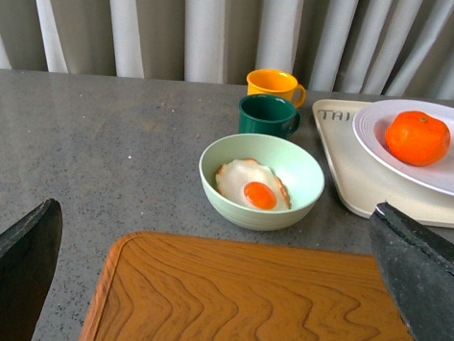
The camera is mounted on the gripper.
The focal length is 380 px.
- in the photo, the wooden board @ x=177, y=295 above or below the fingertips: below
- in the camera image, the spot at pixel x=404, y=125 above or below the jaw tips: above
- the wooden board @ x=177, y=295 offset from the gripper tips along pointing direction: 13.5cm
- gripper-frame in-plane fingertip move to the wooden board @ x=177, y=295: left 1.0cm; down 21.4cm
